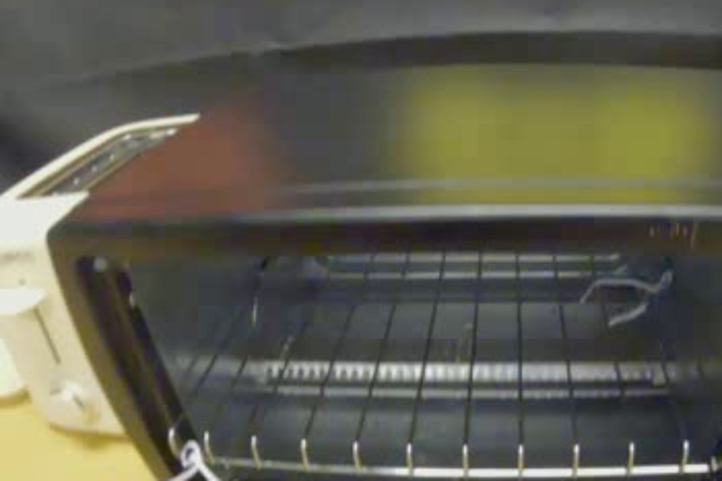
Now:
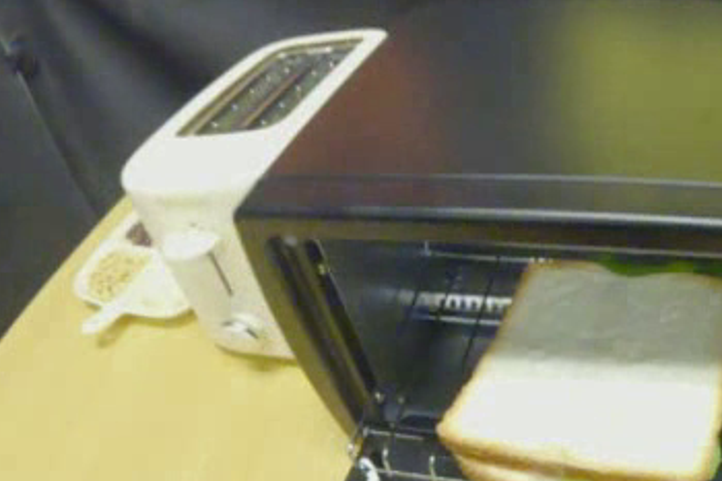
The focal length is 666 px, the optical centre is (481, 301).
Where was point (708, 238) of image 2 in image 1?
[514, 232]
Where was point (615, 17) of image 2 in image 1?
[448, 81]
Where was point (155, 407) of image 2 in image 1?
out of view
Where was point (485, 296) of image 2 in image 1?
[313, 363]
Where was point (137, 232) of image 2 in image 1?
out of view
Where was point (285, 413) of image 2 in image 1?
out of view
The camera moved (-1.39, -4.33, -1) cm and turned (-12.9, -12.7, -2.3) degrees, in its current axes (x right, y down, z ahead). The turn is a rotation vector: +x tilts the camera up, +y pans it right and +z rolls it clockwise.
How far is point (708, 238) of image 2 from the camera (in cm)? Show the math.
In image 1: (514, 232)
Lens distortion: too large to triangulate
Depth by eye ≈ 18.9 cm
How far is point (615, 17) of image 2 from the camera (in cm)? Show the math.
In image 1: (448, 81)
Lens distortion: too large to triangulate
Depth by eye ≈ 31.7 cm
